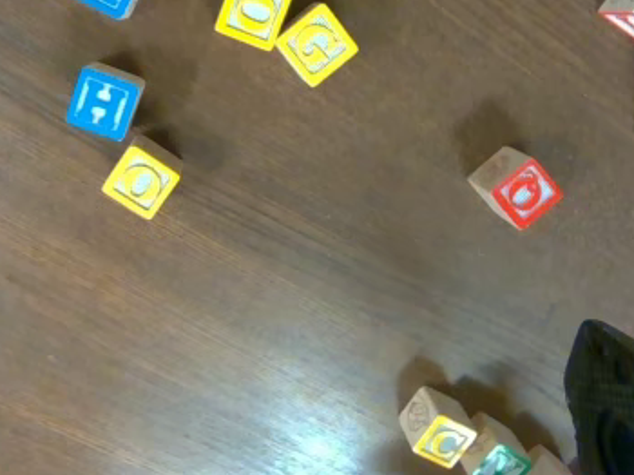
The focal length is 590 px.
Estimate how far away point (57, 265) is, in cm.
34.8
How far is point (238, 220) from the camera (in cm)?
34.6
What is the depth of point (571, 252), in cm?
36.0
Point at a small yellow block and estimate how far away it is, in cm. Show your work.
Location: (254, 8)
Opposite edges: (225, 1), (283, 23)
Span in pixels = √((283 − 225)² + (23 − 1)²) = 62 px
Physical span ≈ 3.0 cm
Distance from the camera = focal length × physical span / span in pixels = 590 × 3.0 / 62 = 28.5 cm
